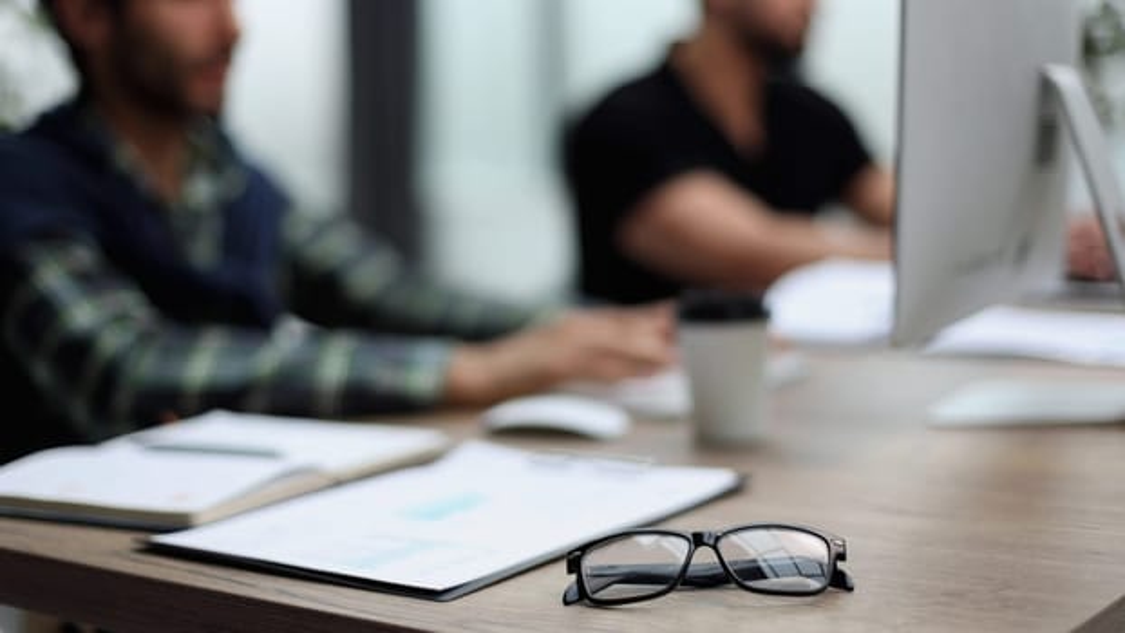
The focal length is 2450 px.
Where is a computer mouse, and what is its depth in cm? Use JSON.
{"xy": [559, 416], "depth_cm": 169.2}
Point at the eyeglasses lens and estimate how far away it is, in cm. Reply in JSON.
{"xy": [776, 559], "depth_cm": 126.8}
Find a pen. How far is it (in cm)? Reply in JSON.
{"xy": [214, 449], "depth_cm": 157.3}
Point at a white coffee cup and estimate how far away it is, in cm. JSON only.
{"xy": [726, 366], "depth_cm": 163.9}
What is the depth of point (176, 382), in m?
1.766
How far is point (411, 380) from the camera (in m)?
1.799
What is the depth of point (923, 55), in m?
1.506
